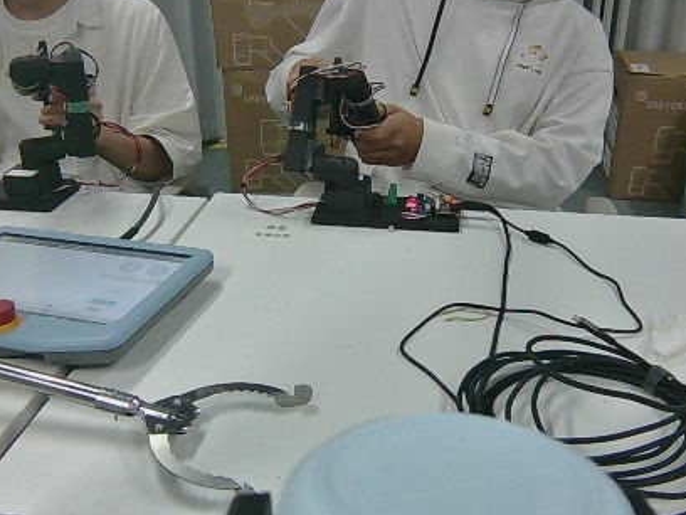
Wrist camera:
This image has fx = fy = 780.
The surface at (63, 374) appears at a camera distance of 75 centimeters.
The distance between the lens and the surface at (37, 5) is 142 centimeters.
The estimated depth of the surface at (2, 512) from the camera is 60 centimeters.
